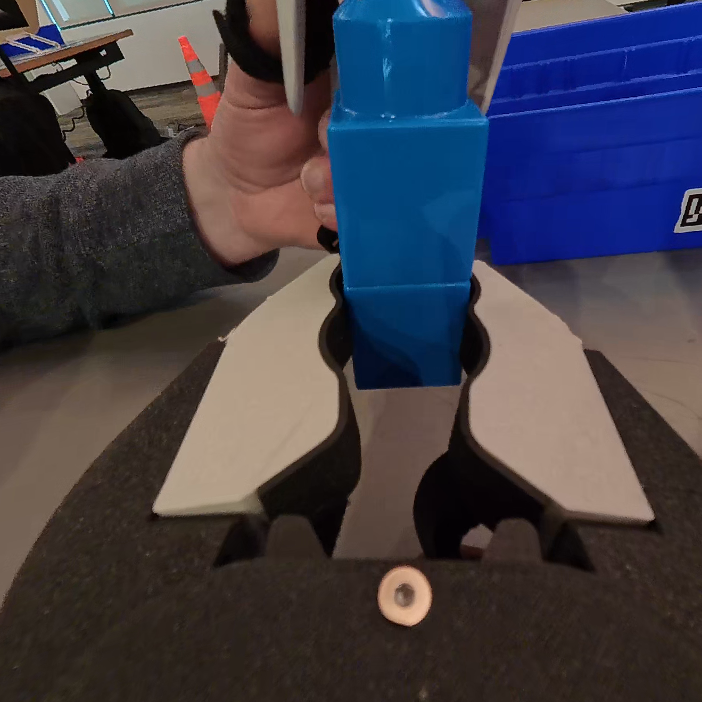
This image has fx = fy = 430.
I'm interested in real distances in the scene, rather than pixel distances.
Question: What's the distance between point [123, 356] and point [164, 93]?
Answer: 224.8 inches.

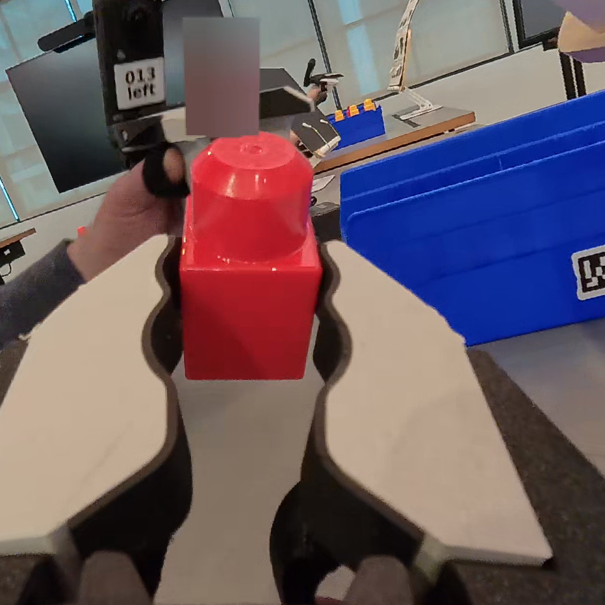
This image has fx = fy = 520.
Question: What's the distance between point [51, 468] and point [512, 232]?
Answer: 11.2 inches.

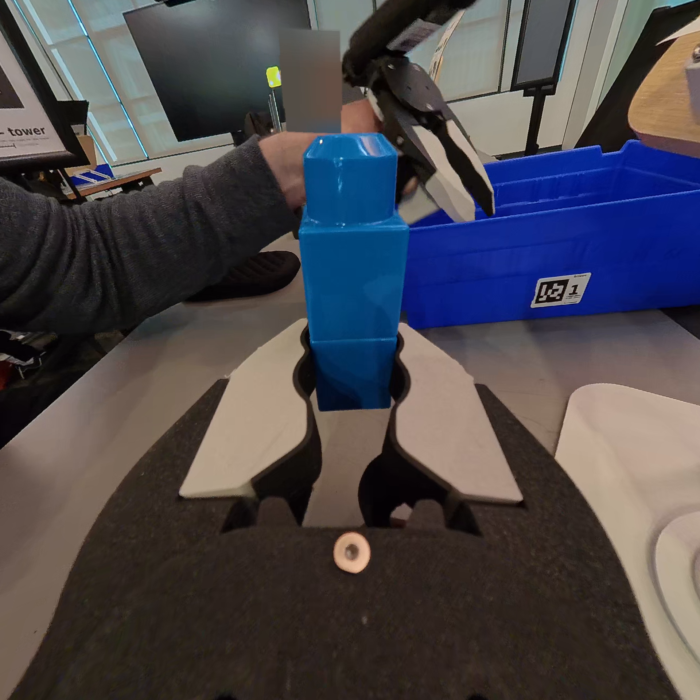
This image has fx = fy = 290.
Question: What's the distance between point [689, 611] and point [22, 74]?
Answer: 36.4 inches.

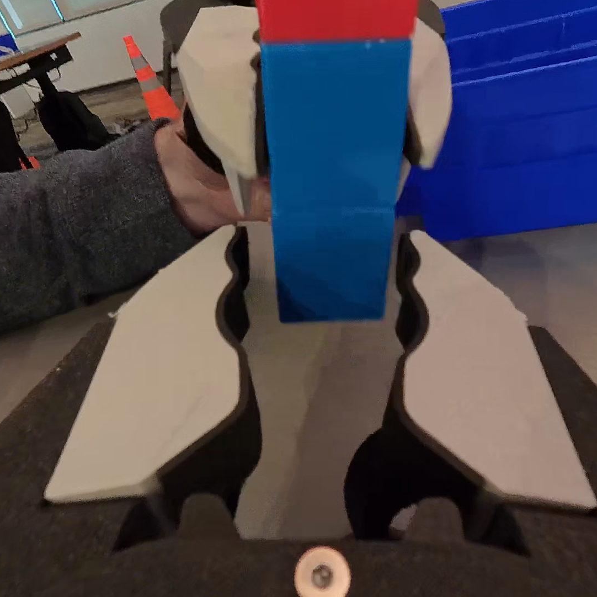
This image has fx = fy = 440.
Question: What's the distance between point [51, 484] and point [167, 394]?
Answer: 0.8 inches.

